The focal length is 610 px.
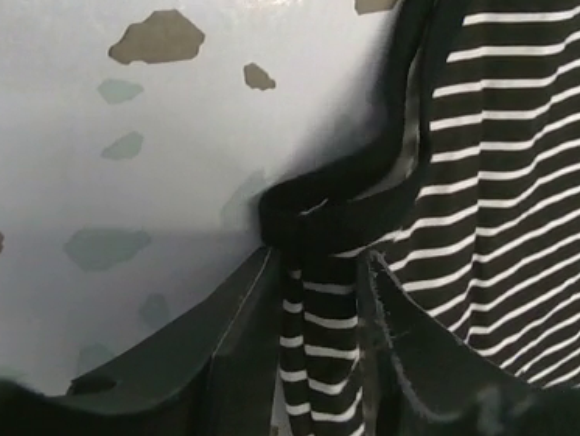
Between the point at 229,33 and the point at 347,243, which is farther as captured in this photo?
the point at 347,243

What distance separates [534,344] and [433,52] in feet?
0.40

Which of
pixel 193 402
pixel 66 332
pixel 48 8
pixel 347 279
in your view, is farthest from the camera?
pixel 347 279

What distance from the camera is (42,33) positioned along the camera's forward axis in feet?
0.37

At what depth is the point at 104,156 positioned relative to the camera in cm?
12.6

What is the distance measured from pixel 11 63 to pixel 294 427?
0.380 feet

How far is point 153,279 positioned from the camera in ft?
0.46

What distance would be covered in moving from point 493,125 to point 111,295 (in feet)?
0.36

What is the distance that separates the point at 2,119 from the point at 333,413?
112mm

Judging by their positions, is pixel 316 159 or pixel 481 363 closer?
pixel 481 363

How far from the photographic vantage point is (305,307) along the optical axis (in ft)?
0.51

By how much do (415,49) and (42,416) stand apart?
129mm

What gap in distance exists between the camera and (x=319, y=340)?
0.16 metres

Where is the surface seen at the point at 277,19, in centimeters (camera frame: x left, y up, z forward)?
(0.3, 4.4, 13.3)

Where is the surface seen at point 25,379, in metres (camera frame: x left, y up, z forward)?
(0.054, -0.033, 0.134)

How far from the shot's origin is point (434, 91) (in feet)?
0.50

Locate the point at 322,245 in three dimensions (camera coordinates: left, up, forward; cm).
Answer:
(-0.8, -0.6, 14.8)

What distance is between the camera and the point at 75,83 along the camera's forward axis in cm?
11.8

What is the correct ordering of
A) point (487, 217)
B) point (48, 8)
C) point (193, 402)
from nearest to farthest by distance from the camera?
1. point (193, 402)
2. point (48, 8)
3. point (487, 217)

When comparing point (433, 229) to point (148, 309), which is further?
point (433, 229)

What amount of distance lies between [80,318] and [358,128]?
0.08m

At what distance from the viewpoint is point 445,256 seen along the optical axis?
0.564 feet

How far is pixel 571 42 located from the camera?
170 millimetres
